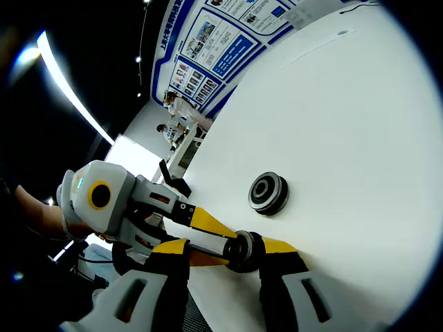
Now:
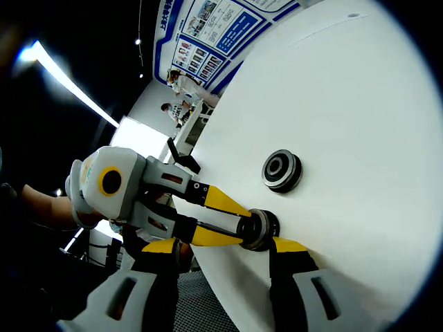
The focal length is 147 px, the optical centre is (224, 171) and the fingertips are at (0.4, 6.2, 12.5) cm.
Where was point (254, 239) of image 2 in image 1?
[240, 260]
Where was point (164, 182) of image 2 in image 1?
[152, 202]
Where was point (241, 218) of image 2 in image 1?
[227, 240]
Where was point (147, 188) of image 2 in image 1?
[136, 206]
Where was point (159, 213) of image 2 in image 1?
[146, 231]
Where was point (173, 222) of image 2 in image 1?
[158, 240]
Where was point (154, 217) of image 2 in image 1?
[140, 235]
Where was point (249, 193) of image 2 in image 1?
[235, 215]
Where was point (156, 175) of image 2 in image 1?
[145, 194]
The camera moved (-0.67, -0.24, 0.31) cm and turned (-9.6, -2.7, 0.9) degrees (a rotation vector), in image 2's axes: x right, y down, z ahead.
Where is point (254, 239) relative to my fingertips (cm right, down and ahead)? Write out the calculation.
Match in image 1: (240, 260)
Lens distortion: too large to triangulate
Depth ≈ 12.0 cm
Right of the camera ≈ 2.7 cm
Down from the camera ≈ 6.1 cm
From the fingertips = (right, down, depth) - fingertips = (2.7, 6.1, 12.0) - (0.4, 6.2, 12.5) = (2.3, -0.1, -0.5) cm
If I closed now, would that point be between the fingertips? maybe
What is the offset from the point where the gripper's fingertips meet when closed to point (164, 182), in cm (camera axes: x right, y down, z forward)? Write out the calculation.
Match in image 1: (152, 202)
Lens distortion: small
With the camera's turn undone = (152, 202) rotated by (9.6, 2.7, -0.9) degrees = (162, 178)
Disparity in y = 178 - 182 = -4 px, too small to triangulate
Depth ≈ 14.6 cm
Right of the camera ≈ -6.3 cm
Down from the camera ≈ 1.2 cm
From the fingertips = (right, down, depth) - fingertips = (-6.3, 1.2, 14.6) - (0.4, 6.2, 12.5) = (-6.7, -5.0, 2.1) cm
If I closed now, would that point be between the fingertips? no
